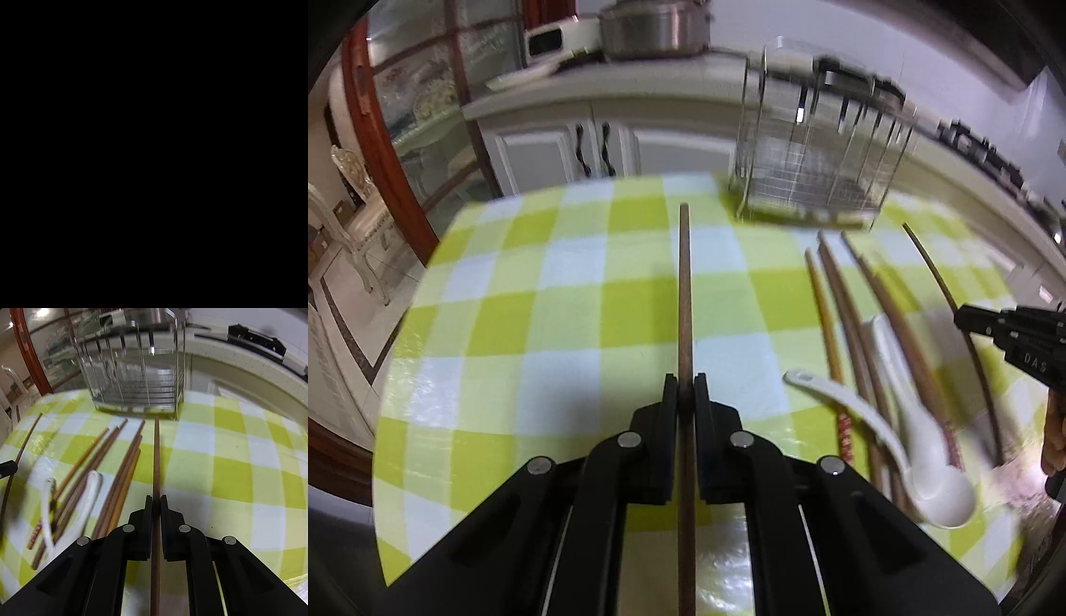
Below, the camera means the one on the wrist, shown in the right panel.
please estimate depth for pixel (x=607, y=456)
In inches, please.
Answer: 3 inches
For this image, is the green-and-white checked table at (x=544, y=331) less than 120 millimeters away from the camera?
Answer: No
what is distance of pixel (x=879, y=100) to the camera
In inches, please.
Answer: 6 inches
